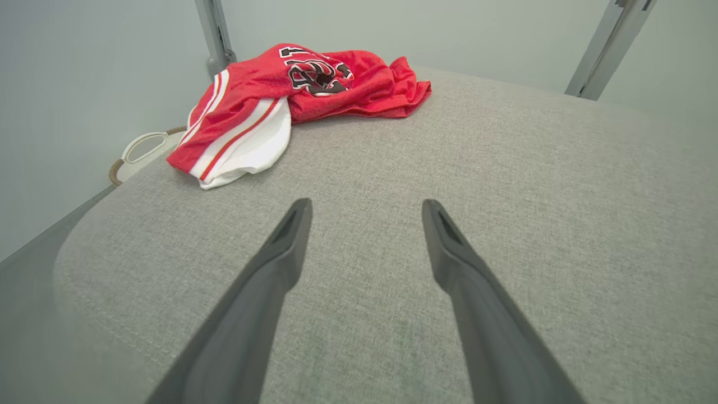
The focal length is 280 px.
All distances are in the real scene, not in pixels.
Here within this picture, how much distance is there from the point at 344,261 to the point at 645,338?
0.582 feet

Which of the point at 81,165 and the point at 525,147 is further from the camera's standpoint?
the point at 81,165

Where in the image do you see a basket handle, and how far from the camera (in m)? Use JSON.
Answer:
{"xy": [139, 154], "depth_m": 0.611}

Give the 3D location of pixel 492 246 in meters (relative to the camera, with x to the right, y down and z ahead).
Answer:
(0.090, 0.036, 0.183)

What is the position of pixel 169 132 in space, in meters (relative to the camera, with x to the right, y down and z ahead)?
(-0.462, -0.151, 0.656)

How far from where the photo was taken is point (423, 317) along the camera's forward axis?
6.11 inches

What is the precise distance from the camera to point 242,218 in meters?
0.198

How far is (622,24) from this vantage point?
0.520 metres

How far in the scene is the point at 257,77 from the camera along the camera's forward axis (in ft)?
0.773

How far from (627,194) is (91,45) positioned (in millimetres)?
838

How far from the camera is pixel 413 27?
65.6cm

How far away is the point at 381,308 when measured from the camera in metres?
0.159

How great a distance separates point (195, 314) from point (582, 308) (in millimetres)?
229

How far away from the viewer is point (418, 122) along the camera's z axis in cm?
28.7

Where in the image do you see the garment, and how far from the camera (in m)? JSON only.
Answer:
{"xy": [303, 95], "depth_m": 0.272}

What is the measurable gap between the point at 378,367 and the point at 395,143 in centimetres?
18.3

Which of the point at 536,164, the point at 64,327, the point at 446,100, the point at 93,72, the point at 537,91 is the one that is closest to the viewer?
the point at 64,327

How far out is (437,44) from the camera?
0.662 m

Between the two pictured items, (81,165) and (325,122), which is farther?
(81,165)
